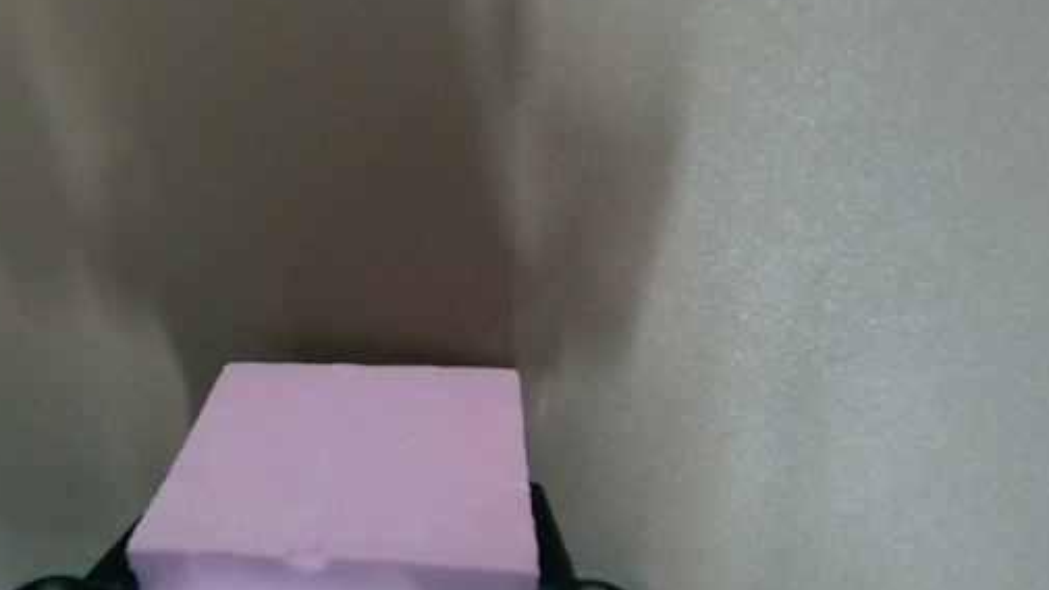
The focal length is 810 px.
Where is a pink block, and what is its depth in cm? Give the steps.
Location: (331, 553)
Endpoints: (129, 547), (534, 547)
Span in pixels = 534 - 129 = 405 px
Real span ≈ 5.7 cm
Distance = focal length × real span / span in pixels = 810 × 5.7 / 405 = 11.4 cm
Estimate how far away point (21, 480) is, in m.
0.20
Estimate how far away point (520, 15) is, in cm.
13.9
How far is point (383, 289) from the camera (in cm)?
16.3
